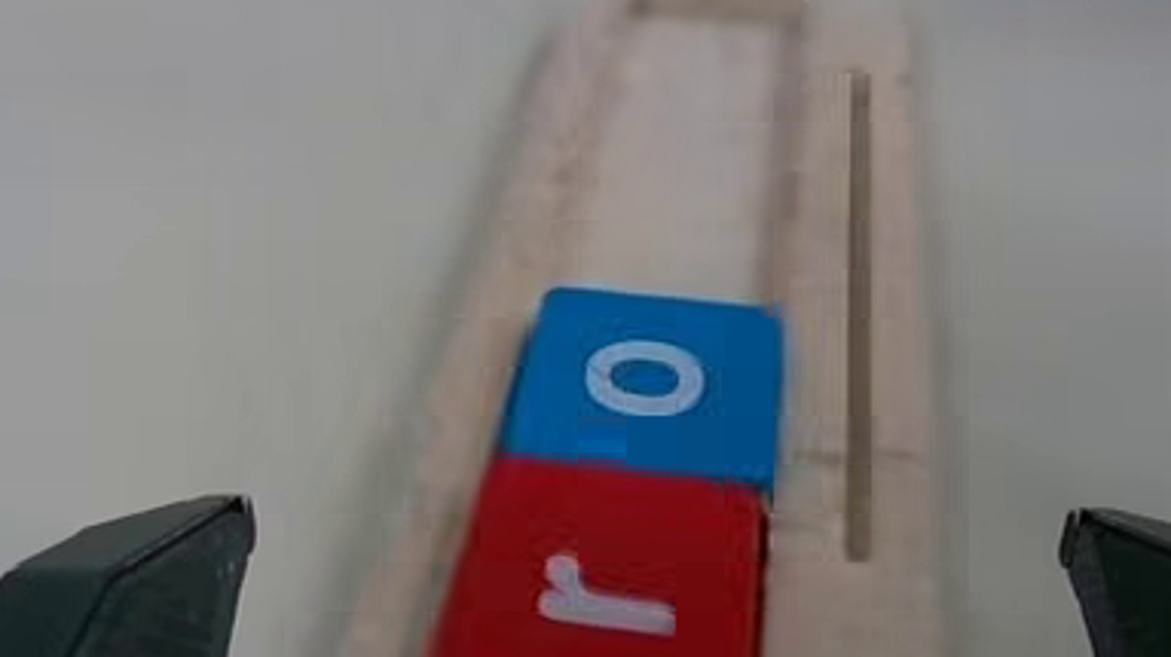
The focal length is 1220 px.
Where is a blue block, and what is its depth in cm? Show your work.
Pixel: (661, 386)
Opposite edges: (522, 363), (779, 401)
Size in the image = sqrt((779 - 522)**2 + (401 - 363)**2) = 260 px
Real size ~ 3.4 cm
Depth = focal length * real size / size in the image = 1220 * 3.4 / 260 = 16.0 cm
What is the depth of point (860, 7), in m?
0.245
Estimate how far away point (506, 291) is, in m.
0.183
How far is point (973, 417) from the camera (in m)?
0.167
